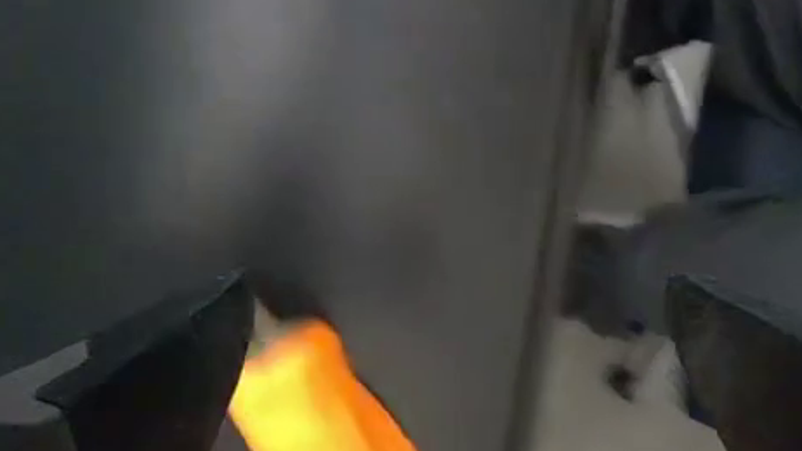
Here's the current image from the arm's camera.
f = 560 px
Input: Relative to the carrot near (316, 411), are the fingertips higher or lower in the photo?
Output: The fingertips are higher in the photo.
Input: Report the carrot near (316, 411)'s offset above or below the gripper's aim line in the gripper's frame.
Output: The up/down move of the end effector in its own frame that lines it up with the carrot near (316, 411) is 0.057 metres down.
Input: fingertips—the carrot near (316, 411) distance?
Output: The gap between the jaw tips and the carrot near (316, 411) is about 0.077 metres.
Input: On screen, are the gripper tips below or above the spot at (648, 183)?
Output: The gripper tips appear below the spot at (648, 183) in the image.
